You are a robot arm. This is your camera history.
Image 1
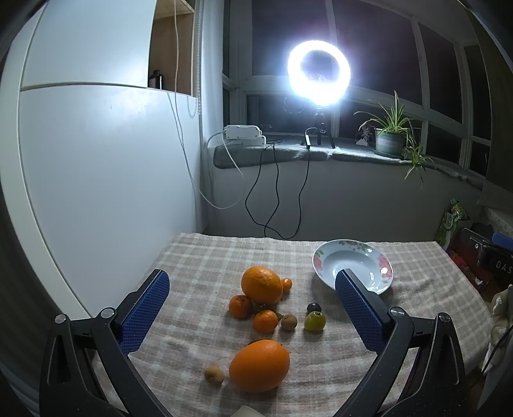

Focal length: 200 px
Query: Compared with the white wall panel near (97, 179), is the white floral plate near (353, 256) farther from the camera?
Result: yes
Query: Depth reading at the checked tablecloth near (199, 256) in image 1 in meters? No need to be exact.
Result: 0.44
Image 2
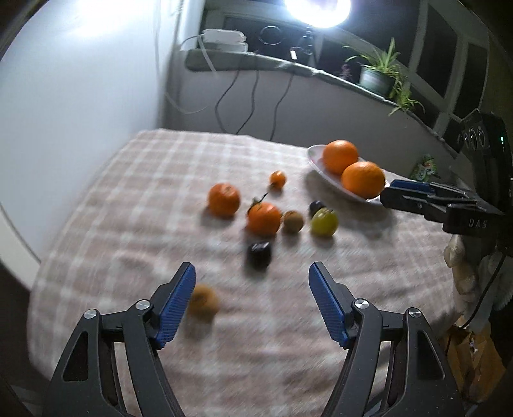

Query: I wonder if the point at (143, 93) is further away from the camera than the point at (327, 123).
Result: no
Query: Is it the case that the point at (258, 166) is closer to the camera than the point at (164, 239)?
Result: no
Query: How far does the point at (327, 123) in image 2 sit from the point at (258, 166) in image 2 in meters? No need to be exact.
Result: 0.49
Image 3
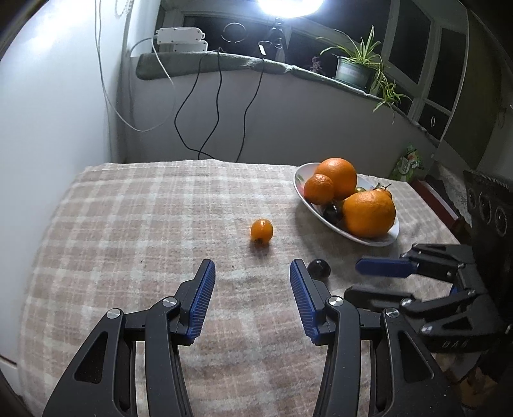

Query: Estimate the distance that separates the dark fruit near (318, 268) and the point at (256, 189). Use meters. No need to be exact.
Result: 0.15
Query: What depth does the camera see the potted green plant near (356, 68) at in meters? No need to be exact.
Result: 0.51
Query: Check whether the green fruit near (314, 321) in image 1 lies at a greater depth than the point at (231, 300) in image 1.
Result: no
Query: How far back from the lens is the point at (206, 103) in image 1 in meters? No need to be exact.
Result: 0.68
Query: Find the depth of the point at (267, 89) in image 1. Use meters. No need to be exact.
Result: 1.21
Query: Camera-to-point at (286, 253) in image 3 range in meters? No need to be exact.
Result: 0.21
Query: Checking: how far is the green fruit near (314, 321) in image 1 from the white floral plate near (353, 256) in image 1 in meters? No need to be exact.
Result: 0.21
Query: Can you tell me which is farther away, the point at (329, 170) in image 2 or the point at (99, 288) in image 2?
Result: point at (329, 170) in image 2
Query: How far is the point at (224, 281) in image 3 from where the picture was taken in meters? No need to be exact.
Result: 0.17
